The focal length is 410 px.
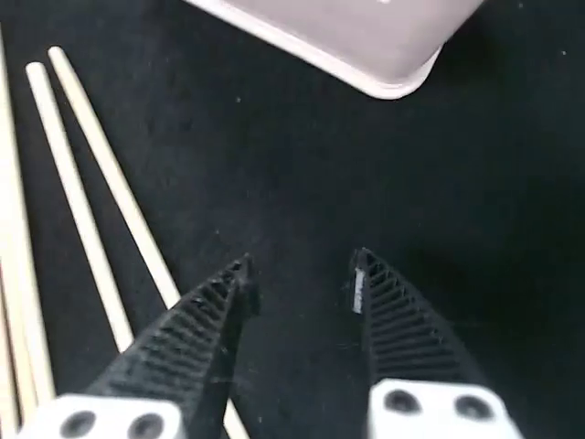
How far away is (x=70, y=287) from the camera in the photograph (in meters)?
0.18

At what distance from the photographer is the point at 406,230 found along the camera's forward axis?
18.7 centimetres

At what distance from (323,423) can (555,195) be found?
14.7cm

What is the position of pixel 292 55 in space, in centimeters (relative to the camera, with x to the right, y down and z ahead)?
(-0.4, -7.6, 19.1)

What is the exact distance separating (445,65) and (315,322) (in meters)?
0.13

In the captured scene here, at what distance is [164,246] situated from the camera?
0.18 metres

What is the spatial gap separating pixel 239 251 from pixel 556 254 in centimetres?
14.5

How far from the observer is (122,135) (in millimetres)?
184

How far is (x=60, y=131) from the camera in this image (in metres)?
0.18

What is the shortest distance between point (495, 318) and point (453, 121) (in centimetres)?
9.2

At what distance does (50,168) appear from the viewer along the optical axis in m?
0.18

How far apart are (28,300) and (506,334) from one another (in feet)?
0.68

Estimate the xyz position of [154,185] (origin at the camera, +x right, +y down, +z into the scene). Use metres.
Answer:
(-0.066, -0.015, 0.183)

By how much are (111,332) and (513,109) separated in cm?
20.7

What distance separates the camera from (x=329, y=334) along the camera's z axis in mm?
181

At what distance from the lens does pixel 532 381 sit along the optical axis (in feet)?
0.60

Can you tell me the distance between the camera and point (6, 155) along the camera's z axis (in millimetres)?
176

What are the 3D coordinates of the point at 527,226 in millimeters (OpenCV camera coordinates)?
(104, 3, 190)
